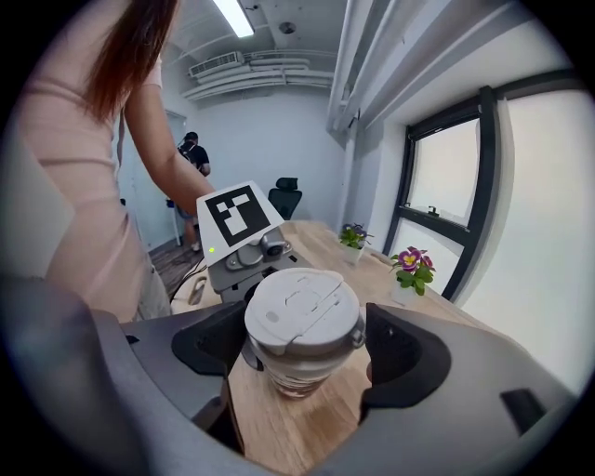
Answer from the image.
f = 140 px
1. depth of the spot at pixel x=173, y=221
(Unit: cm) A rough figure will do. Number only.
202
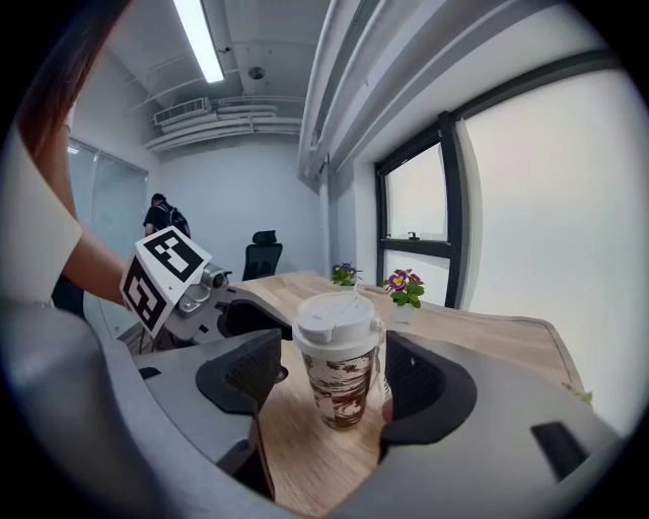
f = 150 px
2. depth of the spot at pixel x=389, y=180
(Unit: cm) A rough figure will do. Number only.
144
